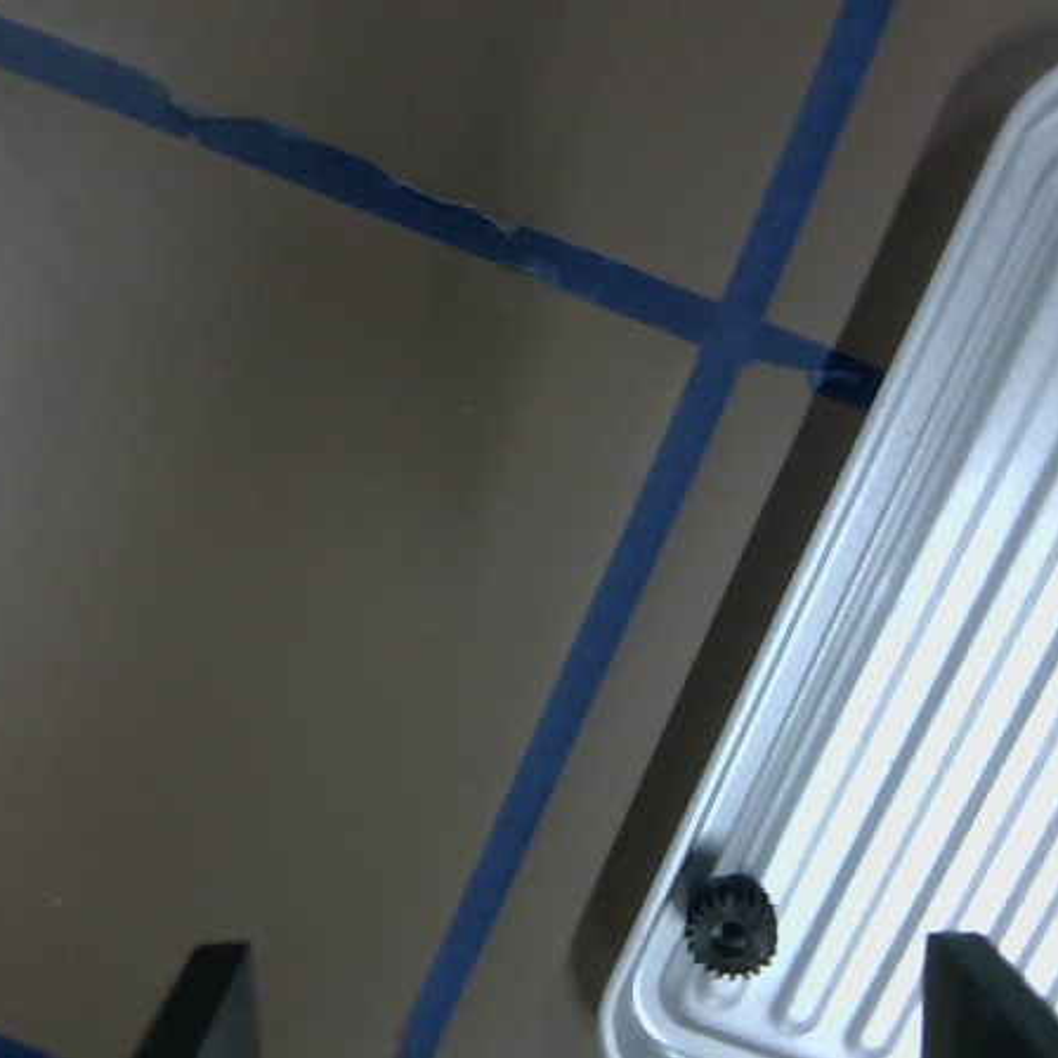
I want to know how far the small black bearing gear is from the camera. (Unit: millimeters) Digits only.
=> 251
The small black bearing gear less wide than 10 mm?
=> no
